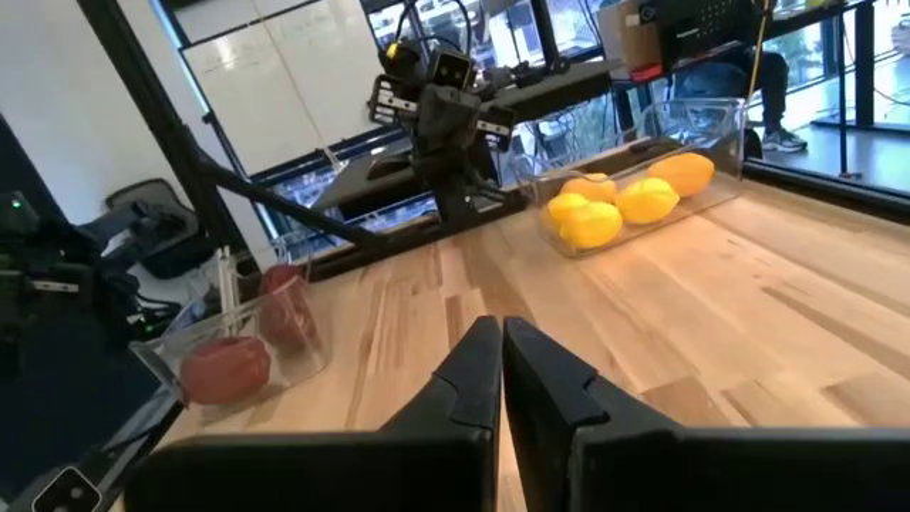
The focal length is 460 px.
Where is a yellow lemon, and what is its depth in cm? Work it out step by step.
Pixel: (646, 201)
Edges: (621, 214), (672, 189)
Size in pixels = √((672 - 621)² + (214 - 189)²) = 57 px
True size ≈ 6.3 cm
Depth = focal length × true size / size in pixels = 460 × 6.3 / 57 = 50.8 cm
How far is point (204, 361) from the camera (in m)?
0.469
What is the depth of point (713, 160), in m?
0.565
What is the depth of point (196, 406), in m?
0.515
